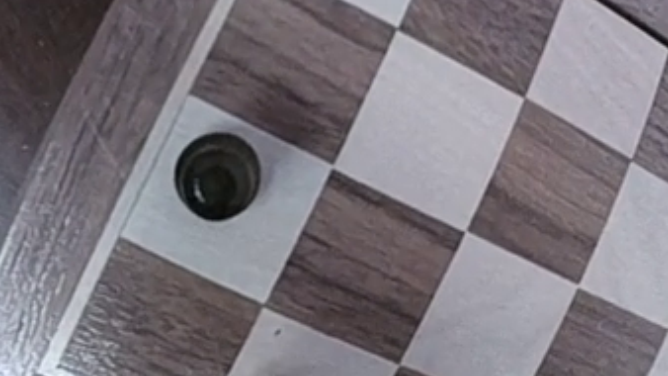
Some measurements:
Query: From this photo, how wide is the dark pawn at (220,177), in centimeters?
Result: 1.6cm
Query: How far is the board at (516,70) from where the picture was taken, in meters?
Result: 0.131m
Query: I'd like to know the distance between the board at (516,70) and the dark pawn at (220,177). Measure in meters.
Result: 0.065m
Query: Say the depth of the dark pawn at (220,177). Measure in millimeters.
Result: 114mm
